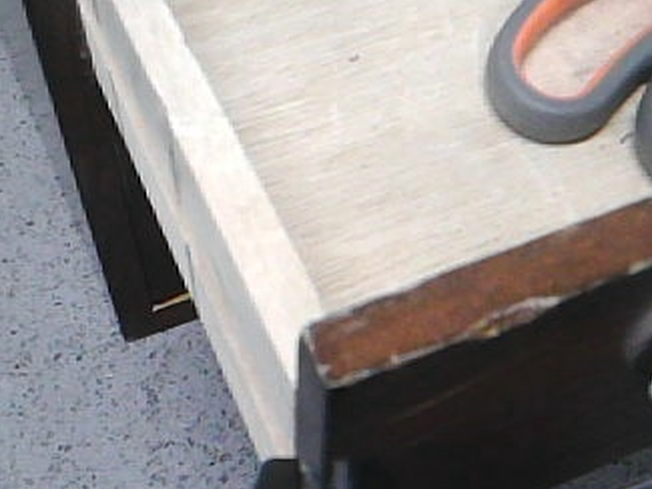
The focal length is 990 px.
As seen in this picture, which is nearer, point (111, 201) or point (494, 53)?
point (494, 53)

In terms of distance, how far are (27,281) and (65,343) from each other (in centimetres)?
3.2

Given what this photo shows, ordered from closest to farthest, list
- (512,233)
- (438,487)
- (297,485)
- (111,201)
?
(297,485), (438,487), (512,233), (111,201)

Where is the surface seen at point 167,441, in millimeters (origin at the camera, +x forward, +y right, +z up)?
(315, -50, -63)

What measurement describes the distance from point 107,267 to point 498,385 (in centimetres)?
19.4

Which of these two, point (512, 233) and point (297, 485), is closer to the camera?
point (297, 485)

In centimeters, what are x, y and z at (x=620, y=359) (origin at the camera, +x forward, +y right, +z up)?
(14.6, 4.3, -1.7)

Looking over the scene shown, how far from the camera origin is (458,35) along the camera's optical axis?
25.9 cm

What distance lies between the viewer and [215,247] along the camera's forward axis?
0.159m

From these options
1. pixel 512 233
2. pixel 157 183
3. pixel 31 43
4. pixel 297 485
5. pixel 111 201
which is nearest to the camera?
pixel 297 485

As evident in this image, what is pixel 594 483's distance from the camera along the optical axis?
0.309 m

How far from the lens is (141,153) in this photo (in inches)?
8.30

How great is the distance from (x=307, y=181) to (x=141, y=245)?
92 mm

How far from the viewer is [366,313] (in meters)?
0.119

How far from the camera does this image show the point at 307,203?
0.741 ft

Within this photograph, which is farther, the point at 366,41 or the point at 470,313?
the point at 366,41

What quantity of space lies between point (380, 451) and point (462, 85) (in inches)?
5.33

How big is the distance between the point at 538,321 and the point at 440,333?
1.4 centimetres

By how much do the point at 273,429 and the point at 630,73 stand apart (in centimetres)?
13.5

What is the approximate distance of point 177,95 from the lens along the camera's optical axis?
166mm

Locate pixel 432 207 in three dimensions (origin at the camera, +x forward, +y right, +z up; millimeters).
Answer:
(226, 24, 8)

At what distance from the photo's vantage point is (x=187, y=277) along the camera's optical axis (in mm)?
204

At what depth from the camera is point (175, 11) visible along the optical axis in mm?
261
